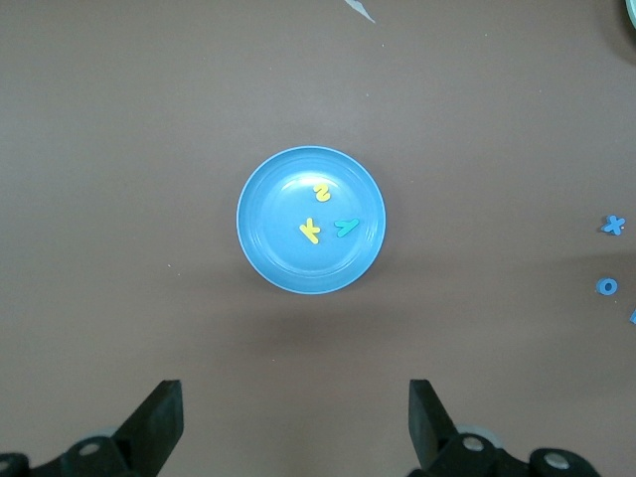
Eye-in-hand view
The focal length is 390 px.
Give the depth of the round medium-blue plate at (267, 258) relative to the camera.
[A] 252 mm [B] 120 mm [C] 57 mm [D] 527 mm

[D]

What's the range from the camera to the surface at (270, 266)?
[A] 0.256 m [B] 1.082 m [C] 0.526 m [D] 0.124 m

[C]

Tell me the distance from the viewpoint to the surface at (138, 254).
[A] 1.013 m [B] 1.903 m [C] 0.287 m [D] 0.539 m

[D]

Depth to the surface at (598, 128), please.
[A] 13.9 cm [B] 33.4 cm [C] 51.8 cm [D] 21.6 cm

[C]

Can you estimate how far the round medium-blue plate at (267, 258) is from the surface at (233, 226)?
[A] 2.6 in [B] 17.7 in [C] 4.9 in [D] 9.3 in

[A]

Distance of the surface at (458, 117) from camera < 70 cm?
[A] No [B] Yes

[B]

